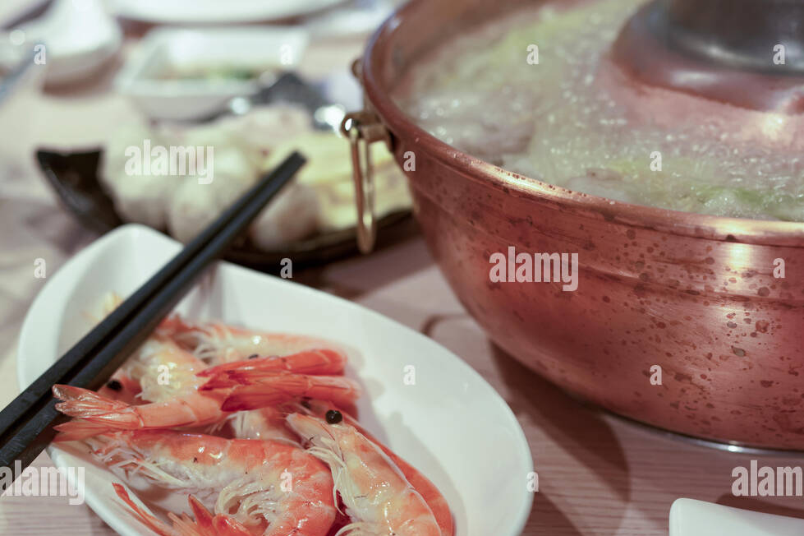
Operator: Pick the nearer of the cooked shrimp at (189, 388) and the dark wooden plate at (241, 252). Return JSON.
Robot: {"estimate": "cooked shrimp"}
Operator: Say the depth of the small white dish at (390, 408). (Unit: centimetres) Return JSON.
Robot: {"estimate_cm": 48.4}
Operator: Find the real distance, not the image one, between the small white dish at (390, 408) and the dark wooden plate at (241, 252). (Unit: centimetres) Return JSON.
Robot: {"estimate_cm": 12.1}
